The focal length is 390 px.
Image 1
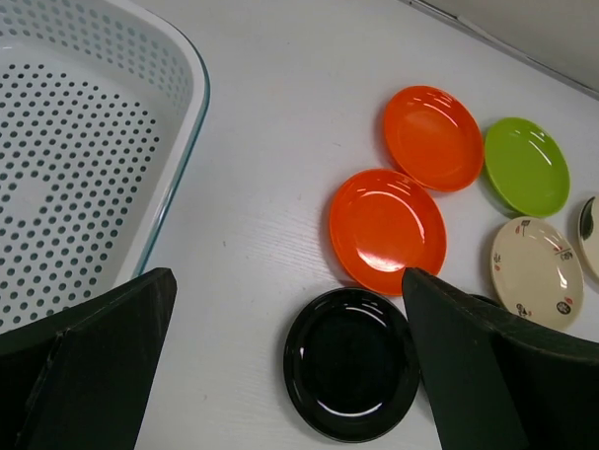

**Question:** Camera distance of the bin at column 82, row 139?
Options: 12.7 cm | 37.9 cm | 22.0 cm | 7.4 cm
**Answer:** 37.9 cm

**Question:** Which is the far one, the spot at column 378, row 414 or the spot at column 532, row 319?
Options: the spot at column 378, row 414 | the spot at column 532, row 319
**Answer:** the spot at column 532, row 319

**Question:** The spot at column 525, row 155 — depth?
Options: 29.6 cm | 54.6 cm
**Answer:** 54.6 cm

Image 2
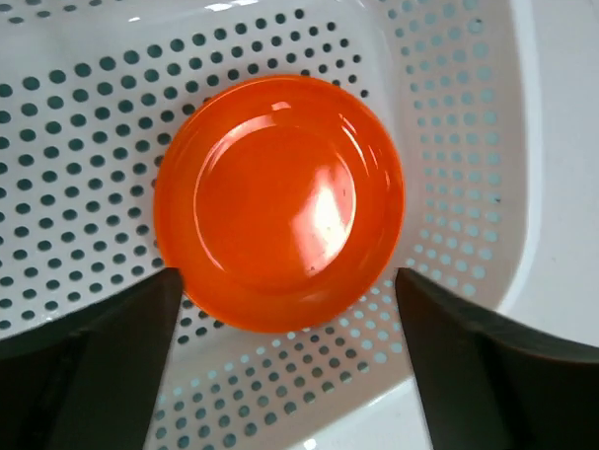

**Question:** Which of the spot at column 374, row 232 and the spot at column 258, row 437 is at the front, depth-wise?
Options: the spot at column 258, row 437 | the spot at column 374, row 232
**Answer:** the spot at column 258, row 437

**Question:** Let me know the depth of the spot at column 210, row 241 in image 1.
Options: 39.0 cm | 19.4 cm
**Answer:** 39.0 cm

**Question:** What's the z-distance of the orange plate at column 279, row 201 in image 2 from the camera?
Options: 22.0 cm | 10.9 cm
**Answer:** 22.0 cm

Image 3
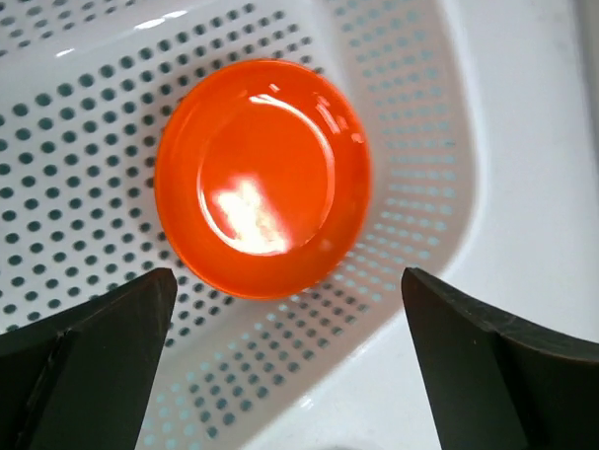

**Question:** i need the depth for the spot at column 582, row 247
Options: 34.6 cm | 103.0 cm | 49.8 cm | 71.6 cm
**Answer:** 49.8 cm

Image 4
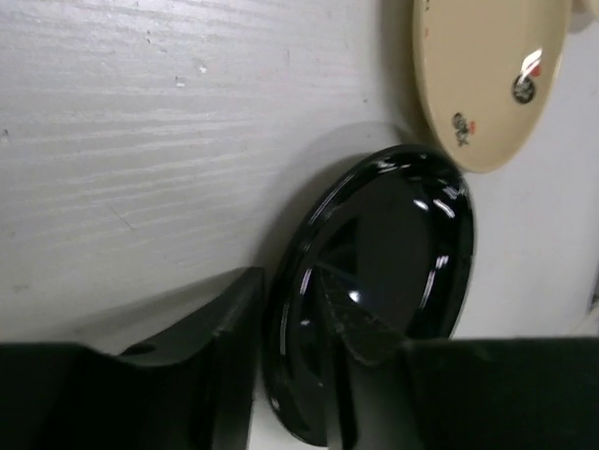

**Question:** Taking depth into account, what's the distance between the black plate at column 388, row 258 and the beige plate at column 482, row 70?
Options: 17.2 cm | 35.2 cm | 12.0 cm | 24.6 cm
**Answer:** 12.0 cm

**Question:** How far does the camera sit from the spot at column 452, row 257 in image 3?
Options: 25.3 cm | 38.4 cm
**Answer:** 25.3 cm

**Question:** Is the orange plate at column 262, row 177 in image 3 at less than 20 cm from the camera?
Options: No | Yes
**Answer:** No

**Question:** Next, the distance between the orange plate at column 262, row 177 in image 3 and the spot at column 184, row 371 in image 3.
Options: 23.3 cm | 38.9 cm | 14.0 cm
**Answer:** 14.0 cm

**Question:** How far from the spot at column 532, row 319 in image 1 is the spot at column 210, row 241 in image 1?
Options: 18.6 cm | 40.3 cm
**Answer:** 40.3 cm

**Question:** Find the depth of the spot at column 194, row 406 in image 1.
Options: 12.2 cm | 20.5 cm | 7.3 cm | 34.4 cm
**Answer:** 34.4 cm

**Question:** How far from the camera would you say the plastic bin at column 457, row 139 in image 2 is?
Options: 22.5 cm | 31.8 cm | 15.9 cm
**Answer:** 22.5 cm

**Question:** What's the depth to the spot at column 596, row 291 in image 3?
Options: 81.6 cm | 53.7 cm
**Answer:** 53.7 cm

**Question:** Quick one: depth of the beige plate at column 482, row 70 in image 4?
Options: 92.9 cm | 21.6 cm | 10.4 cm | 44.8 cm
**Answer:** 21.6 cm

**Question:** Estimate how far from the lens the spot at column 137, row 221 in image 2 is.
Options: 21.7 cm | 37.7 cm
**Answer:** 21.7 cm

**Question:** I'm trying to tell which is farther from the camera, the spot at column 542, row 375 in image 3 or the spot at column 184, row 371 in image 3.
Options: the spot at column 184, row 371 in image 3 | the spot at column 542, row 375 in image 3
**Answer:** the spot at column 184, row 371 in image 3

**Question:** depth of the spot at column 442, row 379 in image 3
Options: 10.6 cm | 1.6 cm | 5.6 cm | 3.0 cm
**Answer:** 10.6 cm

